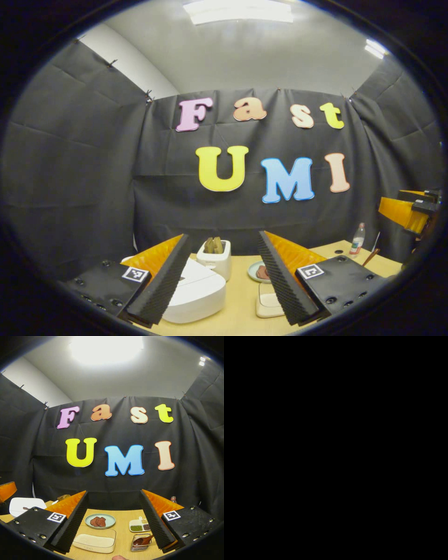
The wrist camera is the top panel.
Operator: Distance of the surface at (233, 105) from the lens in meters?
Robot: 1.133m
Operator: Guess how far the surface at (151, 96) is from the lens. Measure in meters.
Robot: 1.379m
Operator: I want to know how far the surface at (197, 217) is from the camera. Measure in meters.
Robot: 0.910m
